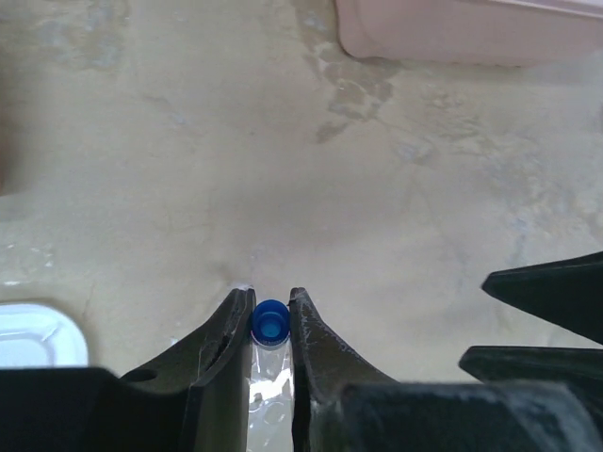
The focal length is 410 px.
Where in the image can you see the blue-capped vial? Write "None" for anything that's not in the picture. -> x=269, y=324
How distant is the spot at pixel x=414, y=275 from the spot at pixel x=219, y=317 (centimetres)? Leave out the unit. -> 27.6
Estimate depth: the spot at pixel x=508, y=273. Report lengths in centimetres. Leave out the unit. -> 19.9
